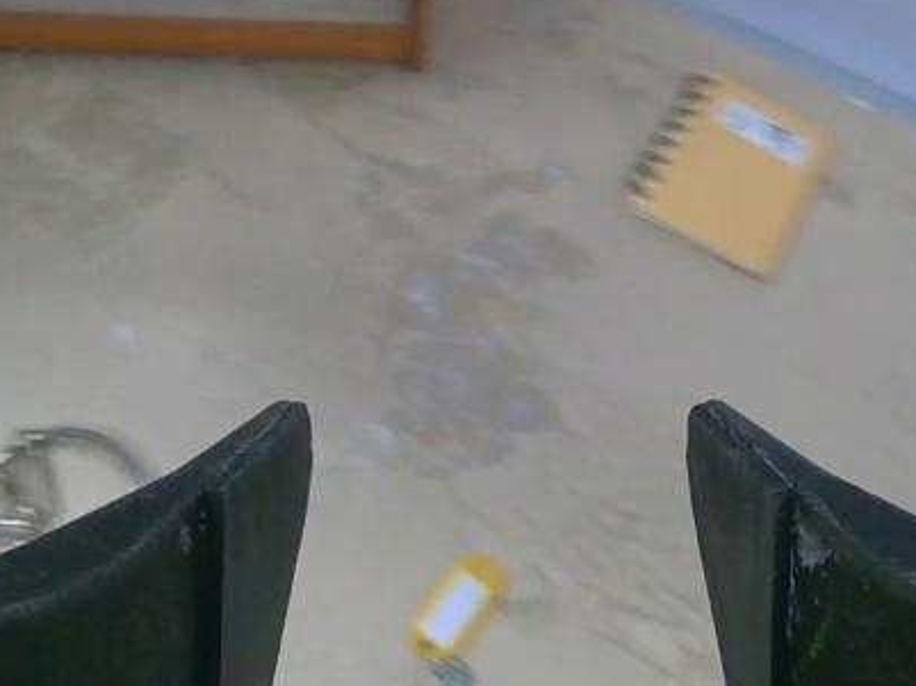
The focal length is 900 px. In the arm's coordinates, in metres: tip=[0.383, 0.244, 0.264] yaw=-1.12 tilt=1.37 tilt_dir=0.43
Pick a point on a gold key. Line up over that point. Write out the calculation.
Gold key: pixel (456, 609)
Spot straight below the gripper: (438, 635)
Offset right in the picture ~ 0.007 m
Offset up in the picture ~ 0.010 m
Picture right, in the arm's axes = (cos(yaw), sin(yaw)) = (cos(-1.12), sin(-1.12)) = (0.436, -0.900)
Picture up, in the arm's axes = (-sin(yaw), cos(yaw)) = (0.900, 0.436)
Move = offset right * picture right + offset up * picture up = 0.007 * (0.436, -0.900) + 0.010 * (0.900, 0.436) = (0.012, -0.002) m
Goal = tip + move = (0.383, 0.244) + (0.012, -0.002) = (0.395, 0.242) m
Length of the move = sqrt(0.012**2 + (-0.002)**2) = 0.012 m
Lined up before the move (within 0.02 m)? 0.012 < 0.02, so yes
